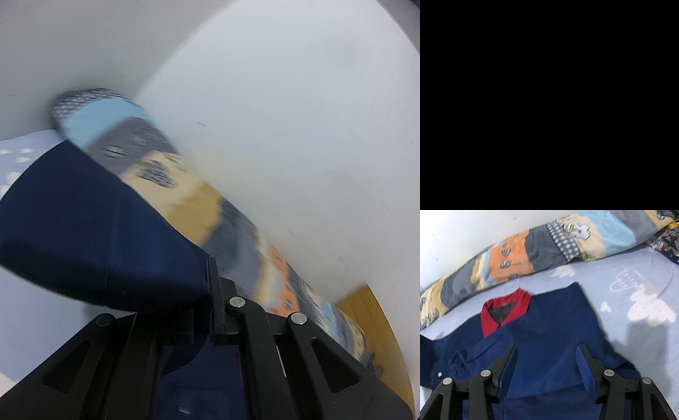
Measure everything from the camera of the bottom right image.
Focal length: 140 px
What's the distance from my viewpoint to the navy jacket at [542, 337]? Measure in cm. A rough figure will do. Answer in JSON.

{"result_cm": 29}

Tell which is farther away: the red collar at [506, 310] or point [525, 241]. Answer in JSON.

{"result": "point [525, 241]"}

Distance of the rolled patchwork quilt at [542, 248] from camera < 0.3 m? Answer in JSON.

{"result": false}

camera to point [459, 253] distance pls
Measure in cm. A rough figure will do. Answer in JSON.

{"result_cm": 80}

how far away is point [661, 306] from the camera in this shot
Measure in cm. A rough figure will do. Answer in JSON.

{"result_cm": 24}

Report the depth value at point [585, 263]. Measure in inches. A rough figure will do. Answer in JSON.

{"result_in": 18}

